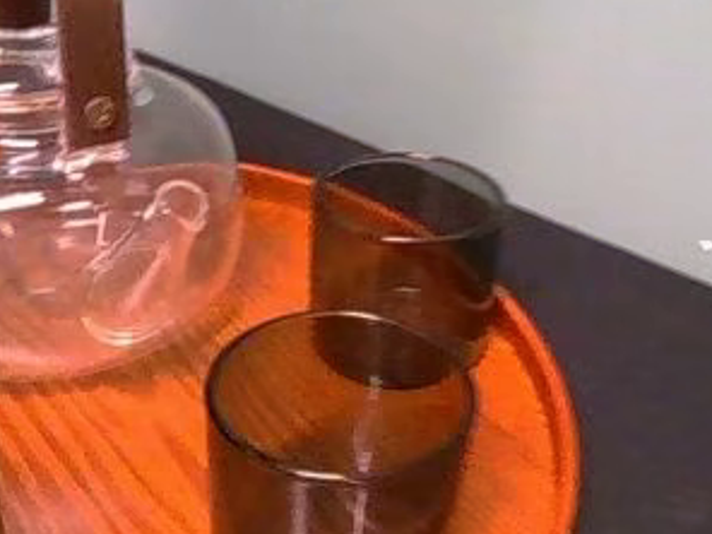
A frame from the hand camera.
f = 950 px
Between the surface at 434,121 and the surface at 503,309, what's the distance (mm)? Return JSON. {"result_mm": 176}
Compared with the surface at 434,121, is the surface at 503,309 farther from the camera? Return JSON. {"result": false}
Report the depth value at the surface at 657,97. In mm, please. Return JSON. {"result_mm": 406}
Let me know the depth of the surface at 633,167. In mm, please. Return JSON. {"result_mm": 425}
